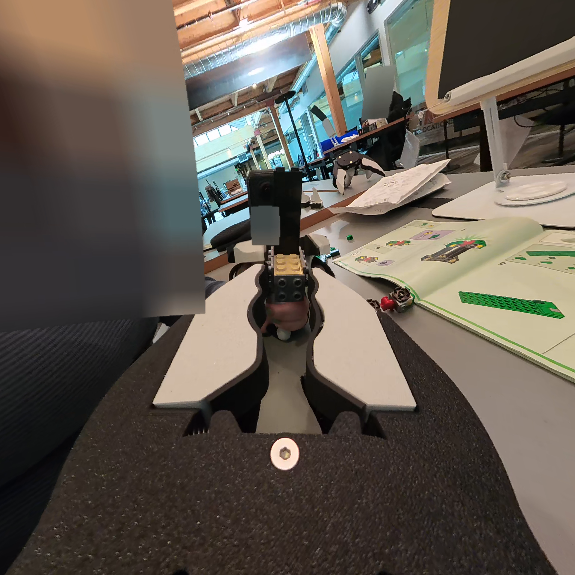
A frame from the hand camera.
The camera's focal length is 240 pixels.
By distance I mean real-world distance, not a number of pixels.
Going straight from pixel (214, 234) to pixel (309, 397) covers 1.138 m.
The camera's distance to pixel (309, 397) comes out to 0.077 m.
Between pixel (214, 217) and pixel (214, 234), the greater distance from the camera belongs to pixel (214, 217).
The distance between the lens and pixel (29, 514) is 0.175 m.
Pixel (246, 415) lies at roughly 0.207 m from the camera.
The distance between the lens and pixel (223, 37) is 3.704 m.
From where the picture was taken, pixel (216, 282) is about 0.377 m away.
